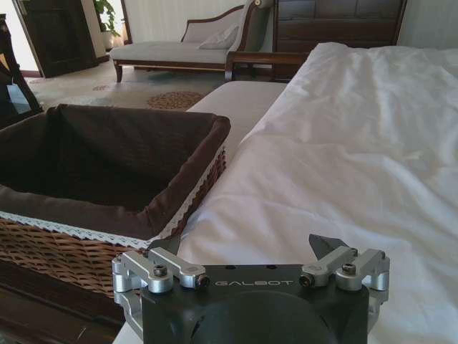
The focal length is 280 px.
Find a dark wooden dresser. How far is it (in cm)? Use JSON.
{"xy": [305, 23], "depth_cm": 263.1}
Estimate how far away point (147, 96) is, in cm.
279.6
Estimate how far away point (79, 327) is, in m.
0.28
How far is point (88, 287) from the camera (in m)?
0.44
